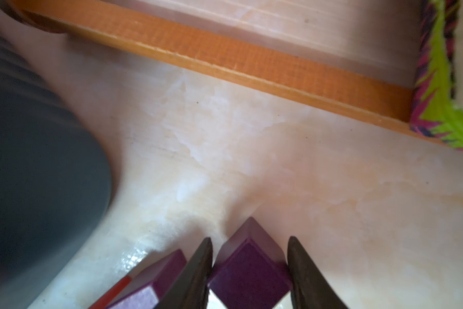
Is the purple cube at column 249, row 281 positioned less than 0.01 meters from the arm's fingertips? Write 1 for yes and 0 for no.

0

